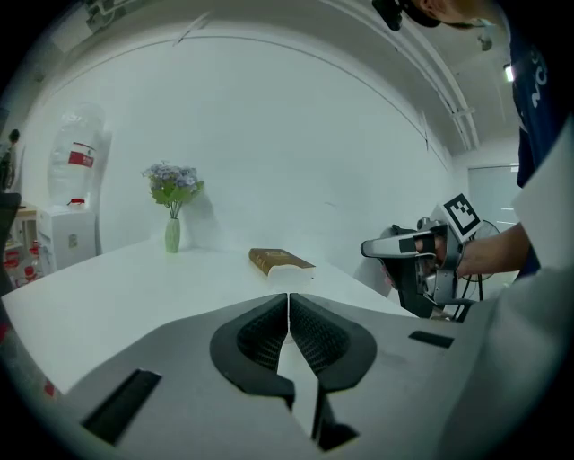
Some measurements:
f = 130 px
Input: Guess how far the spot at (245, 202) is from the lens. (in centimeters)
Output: Around 58.5 cm
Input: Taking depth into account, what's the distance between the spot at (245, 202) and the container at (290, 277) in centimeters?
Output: Around 37.7 cm
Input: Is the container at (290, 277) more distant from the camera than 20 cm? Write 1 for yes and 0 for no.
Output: 1
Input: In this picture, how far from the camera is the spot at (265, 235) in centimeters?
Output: Around 62.9 cm
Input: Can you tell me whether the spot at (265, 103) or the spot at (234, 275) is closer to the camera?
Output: The spot at (234, 275)
